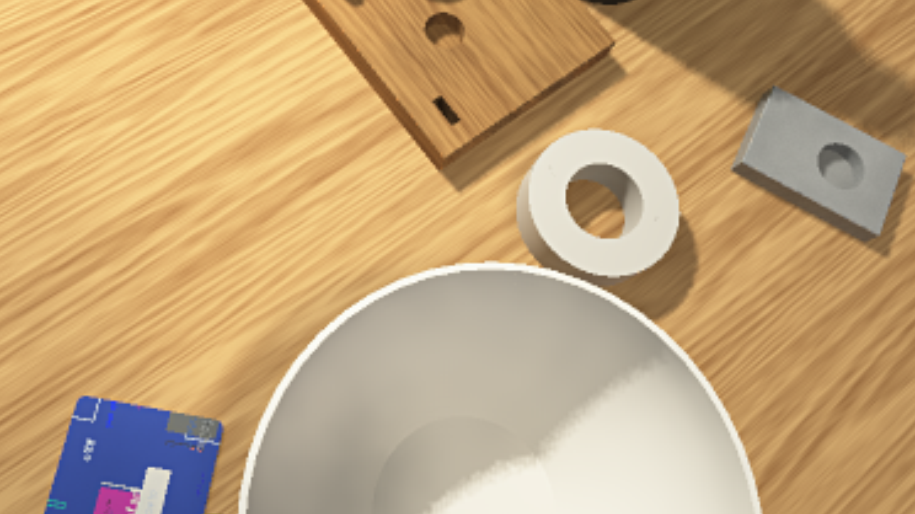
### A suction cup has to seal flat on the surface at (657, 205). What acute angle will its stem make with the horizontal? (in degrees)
90 deg

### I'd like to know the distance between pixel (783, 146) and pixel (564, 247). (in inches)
4.6 in

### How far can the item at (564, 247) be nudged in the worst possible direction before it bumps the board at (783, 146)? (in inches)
1.5 in

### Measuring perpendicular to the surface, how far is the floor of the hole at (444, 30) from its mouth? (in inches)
0.4 in

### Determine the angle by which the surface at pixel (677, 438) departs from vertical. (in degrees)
26 deg

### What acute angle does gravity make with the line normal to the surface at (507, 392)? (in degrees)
41 deg

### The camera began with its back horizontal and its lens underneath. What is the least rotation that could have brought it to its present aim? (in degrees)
19 deg

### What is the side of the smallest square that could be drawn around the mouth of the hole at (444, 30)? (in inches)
0.7 in

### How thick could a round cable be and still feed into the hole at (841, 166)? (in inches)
0.9 in

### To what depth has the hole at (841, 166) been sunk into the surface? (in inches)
0.3 in

